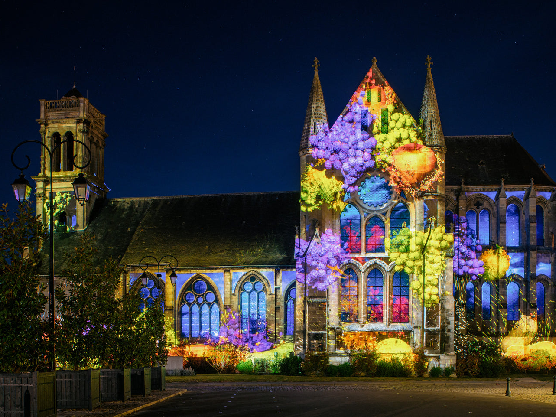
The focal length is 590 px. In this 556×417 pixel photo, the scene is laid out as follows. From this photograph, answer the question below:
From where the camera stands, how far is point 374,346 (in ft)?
105

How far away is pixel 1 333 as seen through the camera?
13.6 m

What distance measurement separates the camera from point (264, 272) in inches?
1490

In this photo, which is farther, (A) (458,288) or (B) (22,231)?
(A) (458,288)

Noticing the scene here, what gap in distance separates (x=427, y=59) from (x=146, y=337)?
74.6 ft

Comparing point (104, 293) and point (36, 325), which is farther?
point (104, 293)

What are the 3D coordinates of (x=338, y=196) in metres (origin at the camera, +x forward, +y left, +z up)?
(33.09, -3.39, 0.69)

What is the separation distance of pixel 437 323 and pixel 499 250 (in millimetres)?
9043

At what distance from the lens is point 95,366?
21.7 metres

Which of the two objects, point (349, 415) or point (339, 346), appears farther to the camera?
point (339, 346)

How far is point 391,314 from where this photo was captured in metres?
32.4

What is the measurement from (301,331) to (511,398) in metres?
13.9

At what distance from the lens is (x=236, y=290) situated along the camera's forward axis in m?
38.1

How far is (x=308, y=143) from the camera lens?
33596 millimetres

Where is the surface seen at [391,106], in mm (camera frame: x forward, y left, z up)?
(33463, -6470, 5814)

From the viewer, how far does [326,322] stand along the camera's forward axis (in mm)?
32232

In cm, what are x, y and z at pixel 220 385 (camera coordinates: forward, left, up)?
(2686, 260, -804)

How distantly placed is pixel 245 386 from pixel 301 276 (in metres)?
8.17

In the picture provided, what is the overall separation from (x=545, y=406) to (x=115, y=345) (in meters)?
14.0

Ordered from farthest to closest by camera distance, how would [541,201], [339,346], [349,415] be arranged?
[541,201], [339,346], [349,415]

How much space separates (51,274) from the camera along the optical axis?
621 inches

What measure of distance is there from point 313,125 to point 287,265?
359 inches

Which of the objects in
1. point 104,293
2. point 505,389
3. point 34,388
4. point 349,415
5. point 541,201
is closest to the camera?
point 34,388
